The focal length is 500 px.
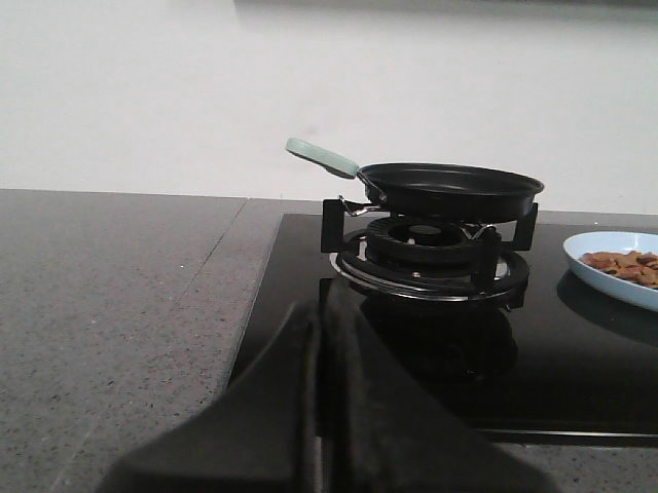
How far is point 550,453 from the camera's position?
0.248 m

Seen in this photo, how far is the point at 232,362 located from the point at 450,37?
554mm

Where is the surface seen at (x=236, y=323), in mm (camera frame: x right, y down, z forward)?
(-67, 72, 366)

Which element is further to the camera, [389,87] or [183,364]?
[389,87]

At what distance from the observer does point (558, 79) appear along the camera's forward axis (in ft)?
2.319

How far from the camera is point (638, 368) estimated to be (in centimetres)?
32.4

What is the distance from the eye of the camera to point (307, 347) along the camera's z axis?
3.97 inches

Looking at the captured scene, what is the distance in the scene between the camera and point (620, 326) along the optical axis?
1.252ft

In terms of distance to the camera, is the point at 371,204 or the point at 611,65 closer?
the point at 371,204

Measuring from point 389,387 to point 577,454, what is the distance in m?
0.218

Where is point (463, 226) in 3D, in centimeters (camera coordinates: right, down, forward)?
(10.8, 0.2, 40.7)

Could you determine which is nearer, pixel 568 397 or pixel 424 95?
pixel 568 397

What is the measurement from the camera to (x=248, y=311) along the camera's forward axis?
38.4 centimetres

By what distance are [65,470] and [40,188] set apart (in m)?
0.624

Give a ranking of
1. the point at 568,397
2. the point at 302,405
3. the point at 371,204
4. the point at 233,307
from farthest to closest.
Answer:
the point at 371,204 > the point at 233,307 > the point at 568,397 > the point at 302,405

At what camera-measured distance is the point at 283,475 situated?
54 millimetres

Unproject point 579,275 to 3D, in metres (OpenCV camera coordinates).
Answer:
(0.223, 0.046, 0.453)

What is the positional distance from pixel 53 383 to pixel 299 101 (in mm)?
513

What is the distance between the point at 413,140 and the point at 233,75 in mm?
270

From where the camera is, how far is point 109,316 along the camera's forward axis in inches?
14.55

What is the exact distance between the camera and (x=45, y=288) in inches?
16.38

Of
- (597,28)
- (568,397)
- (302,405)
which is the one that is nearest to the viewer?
(302,405)

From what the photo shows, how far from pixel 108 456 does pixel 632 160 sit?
769mm
